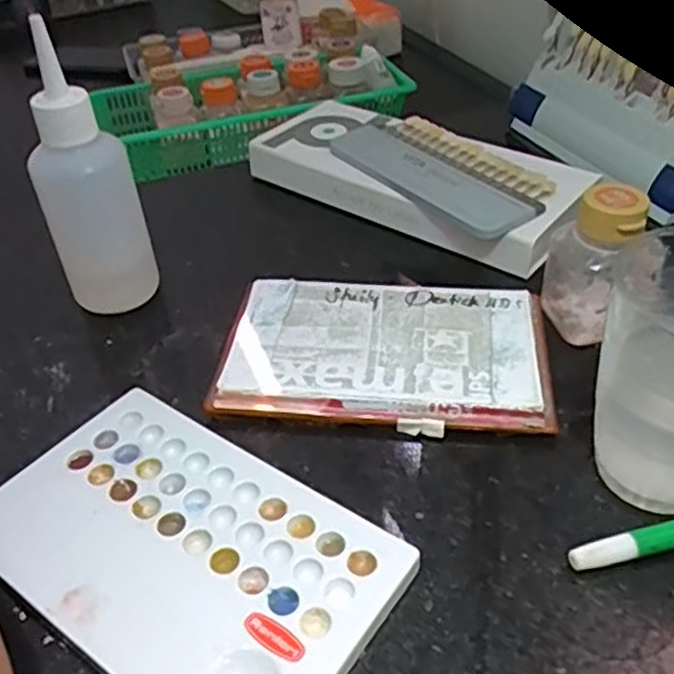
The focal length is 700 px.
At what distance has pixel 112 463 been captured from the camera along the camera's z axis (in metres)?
0.29

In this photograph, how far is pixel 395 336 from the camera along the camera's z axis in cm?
33.5

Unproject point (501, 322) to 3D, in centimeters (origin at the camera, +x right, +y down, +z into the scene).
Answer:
(8.0, -0.7, 34.0)

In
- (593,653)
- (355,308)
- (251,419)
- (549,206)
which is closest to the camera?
(593,653)

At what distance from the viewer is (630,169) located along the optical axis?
442 mm

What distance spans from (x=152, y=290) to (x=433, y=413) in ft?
0.58

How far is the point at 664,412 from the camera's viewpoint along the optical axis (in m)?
0.26

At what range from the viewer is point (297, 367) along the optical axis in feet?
1.06

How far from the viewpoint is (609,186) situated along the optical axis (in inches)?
12.54

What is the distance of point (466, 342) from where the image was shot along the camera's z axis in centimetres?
33.0

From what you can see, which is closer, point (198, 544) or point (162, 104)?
point (198, 544)

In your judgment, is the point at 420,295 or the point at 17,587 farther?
the point at 420,295

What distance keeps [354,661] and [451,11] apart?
0.82 meters

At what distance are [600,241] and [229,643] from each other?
227 millimetres

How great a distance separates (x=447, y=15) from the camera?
86.2 cm

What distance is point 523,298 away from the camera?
35.4 centimetres

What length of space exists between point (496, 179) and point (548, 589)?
24.9 cm

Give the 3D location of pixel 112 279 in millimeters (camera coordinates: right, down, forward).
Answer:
(-119, -30, 371)

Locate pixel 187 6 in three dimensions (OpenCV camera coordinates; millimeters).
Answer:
(-231, -511, 1087)

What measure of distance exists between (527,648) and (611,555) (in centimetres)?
4.7

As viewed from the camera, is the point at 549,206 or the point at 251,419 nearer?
the point at 251,419

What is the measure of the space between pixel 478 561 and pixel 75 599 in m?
0.14

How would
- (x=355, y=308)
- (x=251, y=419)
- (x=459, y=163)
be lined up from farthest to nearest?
(x=459, y=163) → (x=355, y=308) → (x=251, y=419)
